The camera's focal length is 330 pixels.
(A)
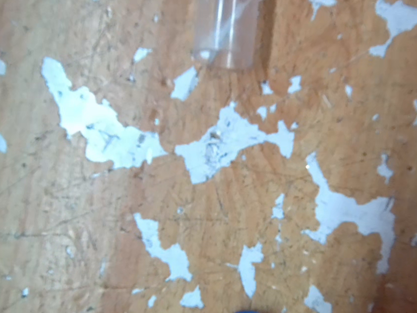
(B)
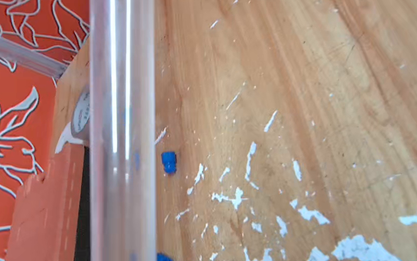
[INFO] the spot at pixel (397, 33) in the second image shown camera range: 10 inches.
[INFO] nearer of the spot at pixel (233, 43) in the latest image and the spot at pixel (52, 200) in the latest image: The spot at pixel (233, 43) in the latest image.
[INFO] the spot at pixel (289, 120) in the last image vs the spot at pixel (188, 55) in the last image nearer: The spot at pixel (289, 120) in the last image.
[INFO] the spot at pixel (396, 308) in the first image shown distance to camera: 3 inches.
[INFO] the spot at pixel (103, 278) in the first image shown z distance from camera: 4 inches.
